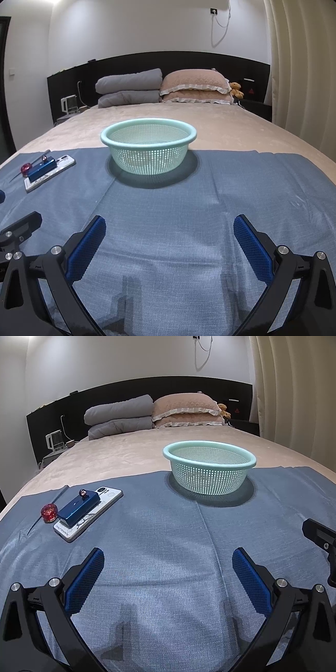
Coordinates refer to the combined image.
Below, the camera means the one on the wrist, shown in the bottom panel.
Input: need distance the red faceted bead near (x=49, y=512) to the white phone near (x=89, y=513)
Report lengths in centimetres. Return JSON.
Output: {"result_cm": 10.9}
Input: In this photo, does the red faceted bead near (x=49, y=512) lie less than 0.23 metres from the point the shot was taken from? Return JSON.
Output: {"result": false}
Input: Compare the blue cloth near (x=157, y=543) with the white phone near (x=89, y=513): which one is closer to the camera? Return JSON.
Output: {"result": "blue cloth"}
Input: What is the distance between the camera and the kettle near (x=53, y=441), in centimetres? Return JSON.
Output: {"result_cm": 129.5}
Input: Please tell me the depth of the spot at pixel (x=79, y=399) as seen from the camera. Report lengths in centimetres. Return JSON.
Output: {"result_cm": 133.7}
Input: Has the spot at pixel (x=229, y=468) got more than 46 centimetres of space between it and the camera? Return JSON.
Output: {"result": false}
